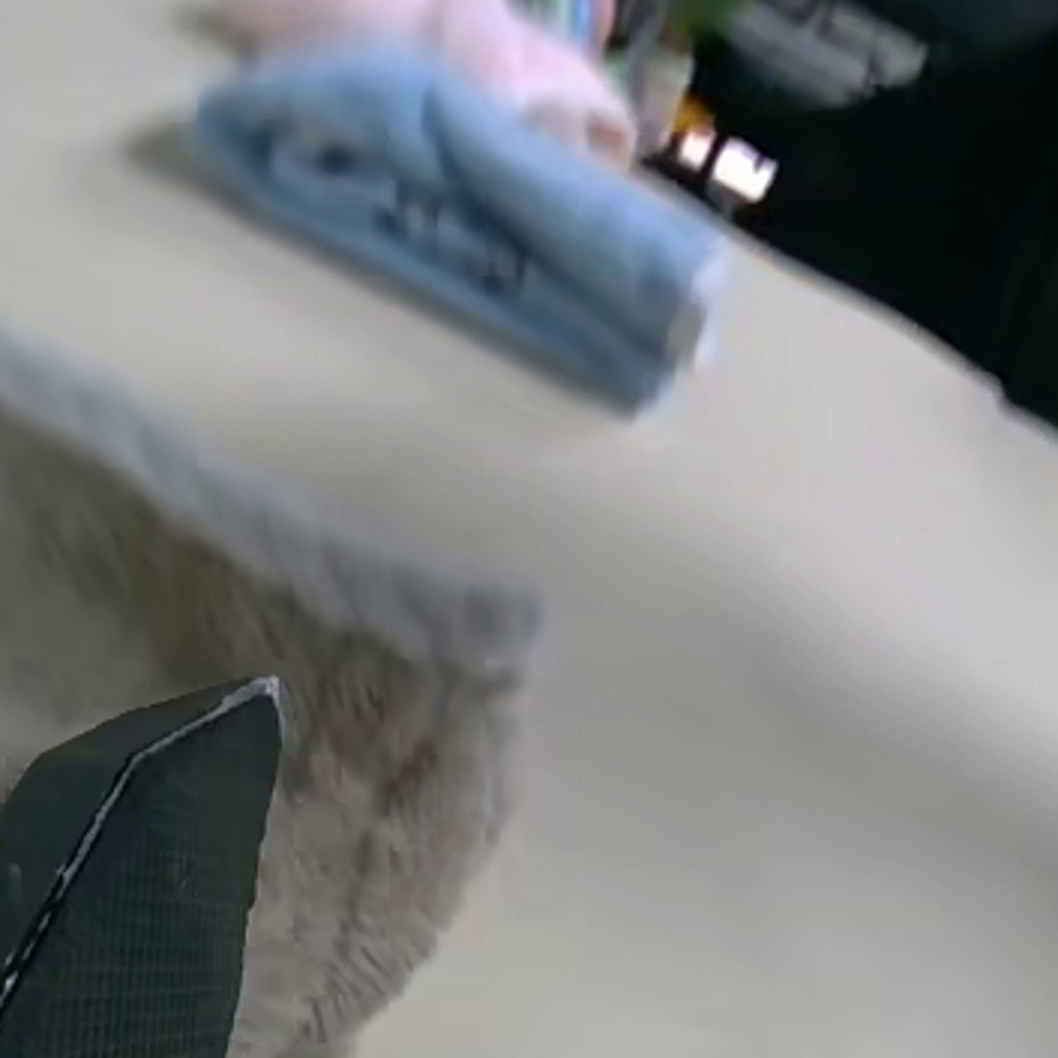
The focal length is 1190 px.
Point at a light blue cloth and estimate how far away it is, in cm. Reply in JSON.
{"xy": [466, 196], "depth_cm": 34.9}
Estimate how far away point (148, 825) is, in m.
0.075
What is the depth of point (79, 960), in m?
0.065
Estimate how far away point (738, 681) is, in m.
0.275
